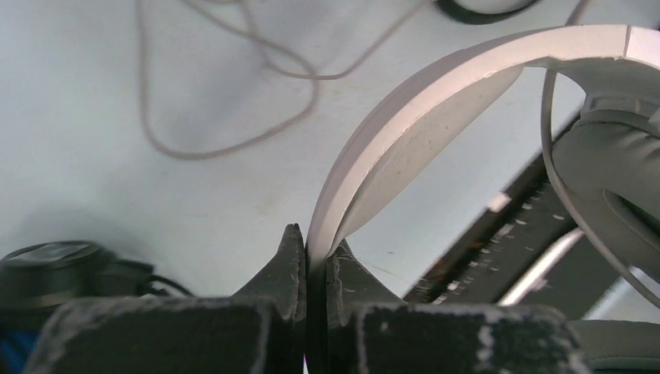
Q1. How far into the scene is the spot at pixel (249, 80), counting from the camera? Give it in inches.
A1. 14.9 inches.

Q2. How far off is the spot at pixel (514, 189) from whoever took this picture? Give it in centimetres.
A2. It's 37.1 centimetres away.

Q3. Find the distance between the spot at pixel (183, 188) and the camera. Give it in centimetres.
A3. Roughly 37.3 centimetres.

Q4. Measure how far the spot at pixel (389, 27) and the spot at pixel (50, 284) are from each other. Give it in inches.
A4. 15.4 inches or so.

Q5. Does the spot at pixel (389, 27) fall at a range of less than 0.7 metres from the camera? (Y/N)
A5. Y

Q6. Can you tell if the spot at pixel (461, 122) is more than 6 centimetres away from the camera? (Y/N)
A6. Y

